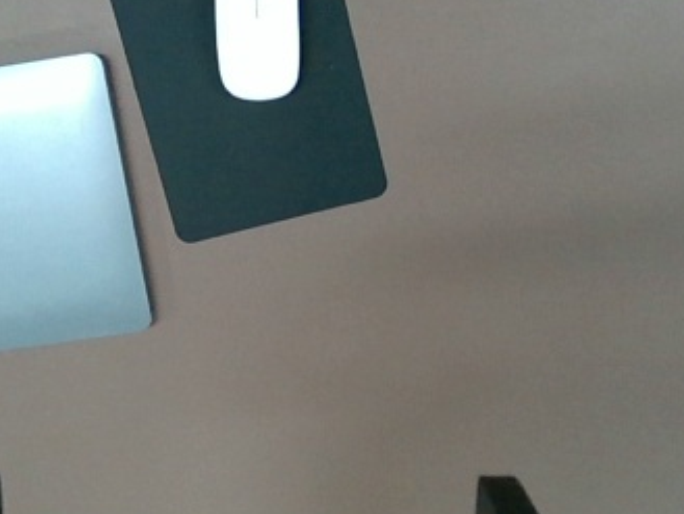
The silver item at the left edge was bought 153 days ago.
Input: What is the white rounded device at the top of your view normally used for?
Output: Moving a computer's pointer and clicking
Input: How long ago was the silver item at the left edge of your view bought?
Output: 153 days ago
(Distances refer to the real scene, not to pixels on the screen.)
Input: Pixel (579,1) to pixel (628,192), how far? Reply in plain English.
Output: Pixel (579,1) and pixel (628,192) sit about 5.9 inches from each other.
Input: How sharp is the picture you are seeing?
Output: It is a little soft and lacks fine detail.
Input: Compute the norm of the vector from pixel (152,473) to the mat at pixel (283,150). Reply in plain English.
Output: The 3D distance between pixel (152,473) and the mat at pixel (283,150) comes to 11.2 inches.
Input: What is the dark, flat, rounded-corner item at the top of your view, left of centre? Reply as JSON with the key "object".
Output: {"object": "mouse pad"}
